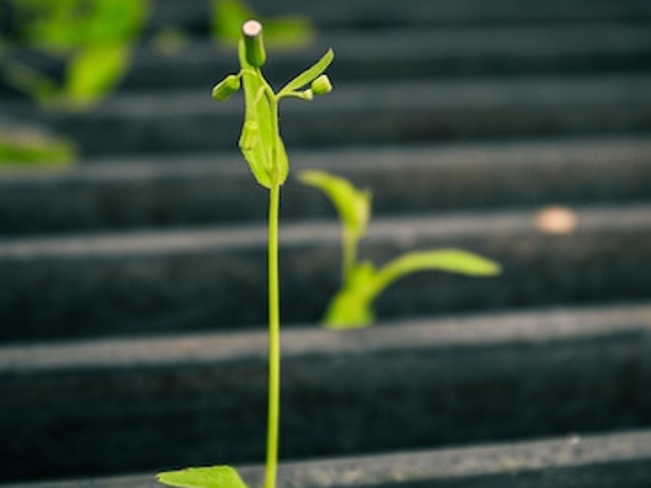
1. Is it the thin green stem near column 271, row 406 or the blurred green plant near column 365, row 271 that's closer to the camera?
thin green stem
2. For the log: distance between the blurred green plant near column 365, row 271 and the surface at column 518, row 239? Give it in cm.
6.9
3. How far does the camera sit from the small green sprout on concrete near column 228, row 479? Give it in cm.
28.2
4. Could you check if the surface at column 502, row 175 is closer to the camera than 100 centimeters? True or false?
true
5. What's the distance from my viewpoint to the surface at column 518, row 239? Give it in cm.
43.5
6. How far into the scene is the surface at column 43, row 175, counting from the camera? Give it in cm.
46.2
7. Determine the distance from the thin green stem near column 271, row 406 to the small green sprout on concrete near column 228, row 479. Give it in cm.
2.0
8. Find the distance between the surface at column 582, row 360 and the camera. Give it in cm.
38.4
